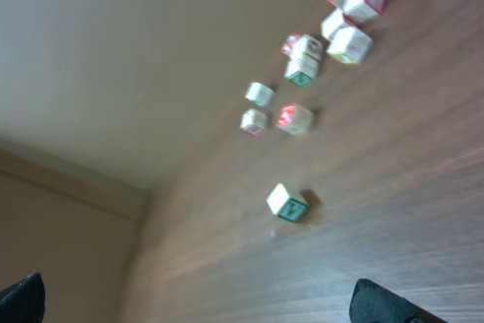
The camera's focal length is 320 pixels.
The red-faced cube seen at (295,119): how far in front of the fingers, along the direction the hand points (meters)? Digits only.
0.338
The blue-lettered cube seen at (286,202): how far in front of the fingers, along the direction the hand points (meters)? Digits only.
0.245
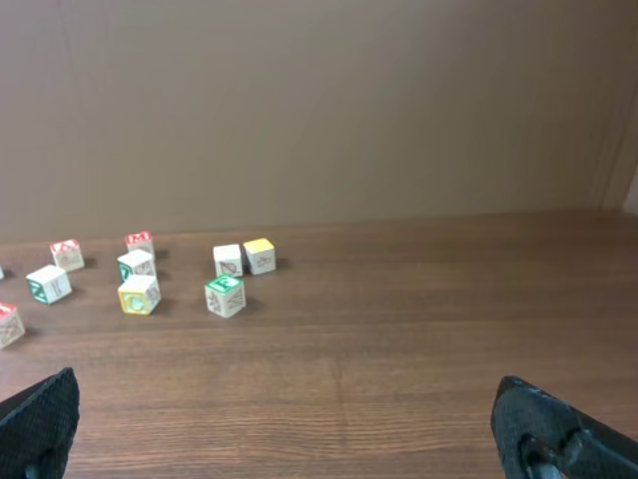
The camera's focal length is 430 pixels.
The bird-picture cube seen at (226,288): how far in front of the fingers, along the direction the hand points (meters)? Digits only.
0.303
